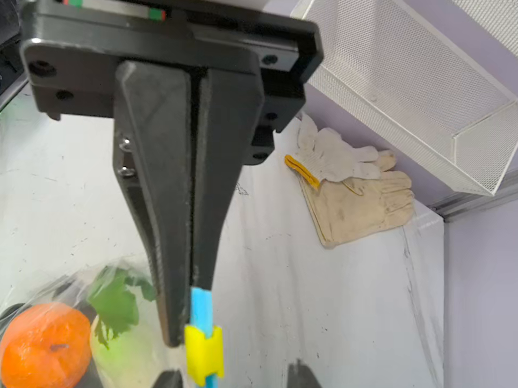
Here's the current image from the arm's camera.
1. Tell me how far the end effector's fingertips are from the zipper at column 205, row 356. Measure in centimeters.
1.4 cm.
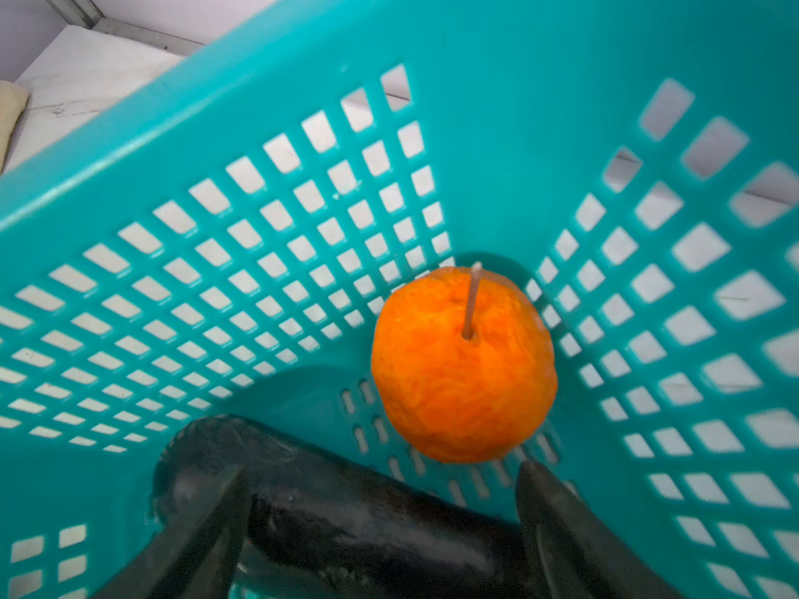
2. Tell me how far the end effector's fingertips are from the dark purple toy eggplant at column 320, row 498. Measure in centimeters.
1.8 cm.
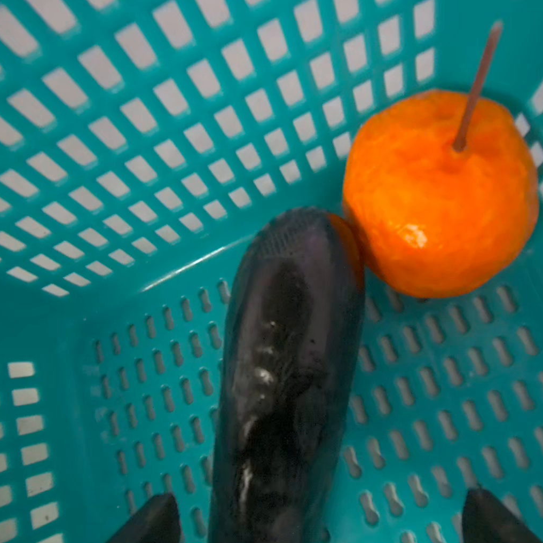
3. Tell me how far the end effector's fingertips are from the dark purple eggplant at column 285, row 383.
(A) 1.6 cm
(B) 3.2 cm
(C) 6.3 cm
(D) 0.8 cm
B
